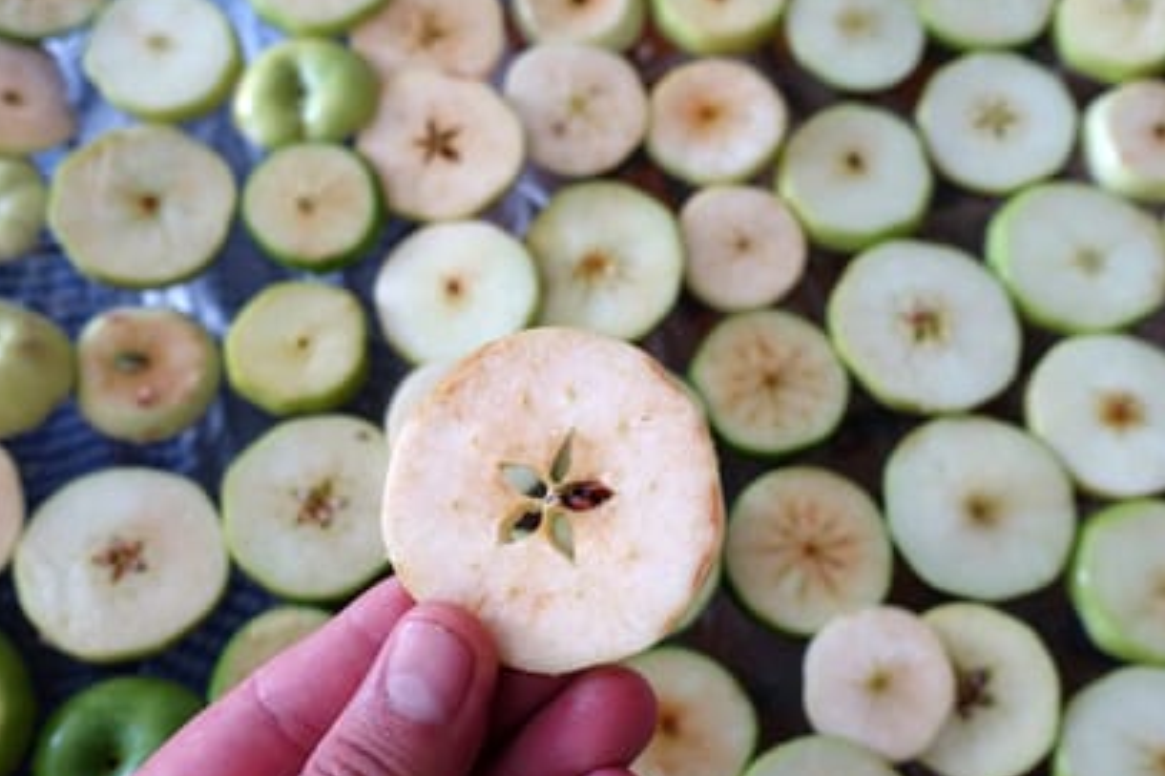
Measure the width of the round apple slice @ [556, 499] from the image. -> 5.8 cm or so.
